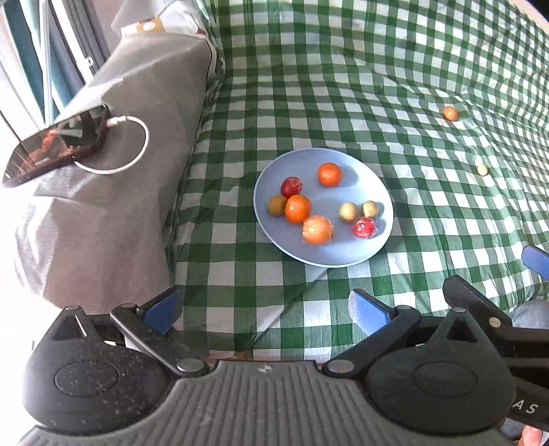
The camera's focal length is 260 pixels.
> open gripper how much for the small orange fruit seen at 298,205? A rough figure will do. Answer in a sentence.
For the small orange fruit seen at 298,205, the width is 3 cm.
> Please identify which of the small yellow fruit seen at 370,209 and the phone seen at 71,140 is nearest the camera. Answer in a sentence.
Between the small yellow fruit seen at 370,209 and the phone seen at 71,140, the one more in the foreground is the phone.
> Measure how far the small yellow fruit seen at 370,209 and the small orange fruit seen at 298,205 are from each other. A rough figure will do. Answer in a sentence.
The Euclidean distance from the small yellow fruit seen at 370,209 to the small orange fruit seen at 298,205 measures 11 cm.
